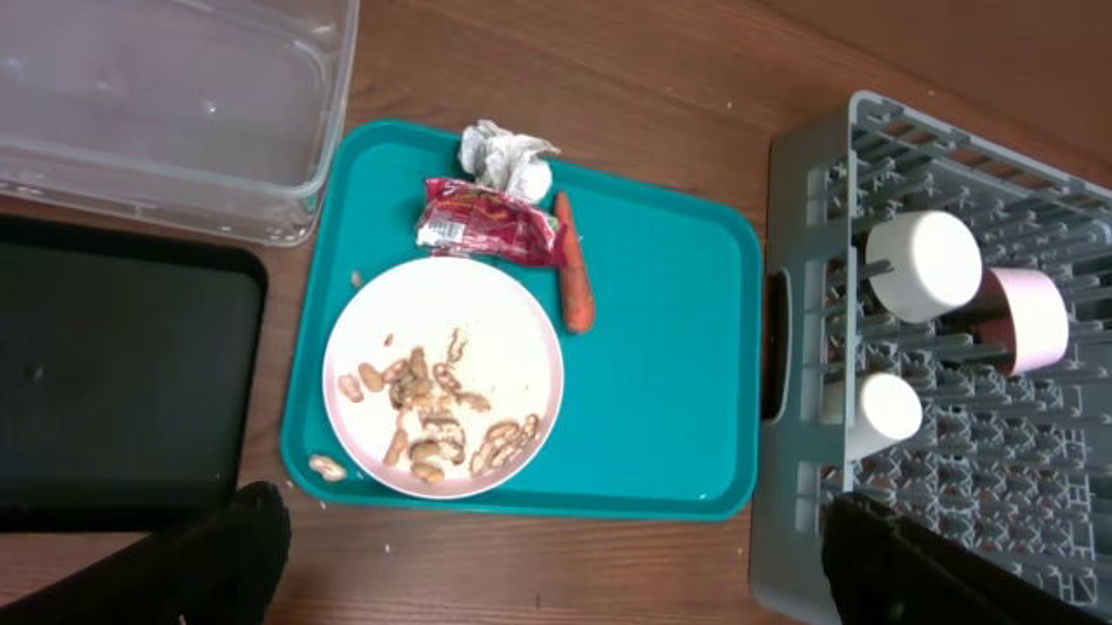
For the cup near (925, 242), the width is 11.5 centimeters.
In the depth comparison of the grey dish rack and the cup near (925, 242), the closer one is the cup.
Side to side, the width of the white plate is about 18.5 centimeters.
